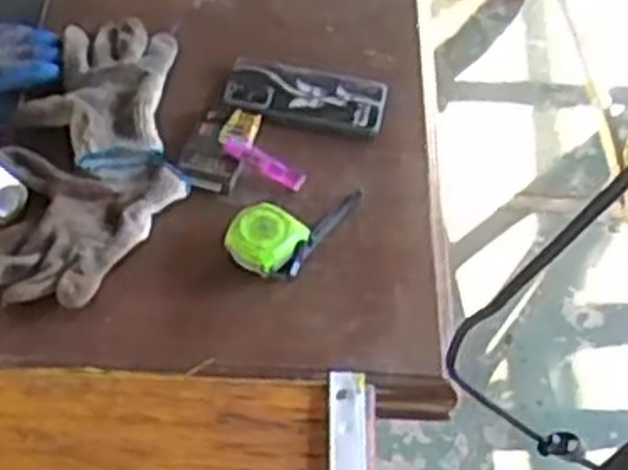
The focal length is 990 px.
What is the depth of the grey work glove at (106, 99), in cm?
94.3
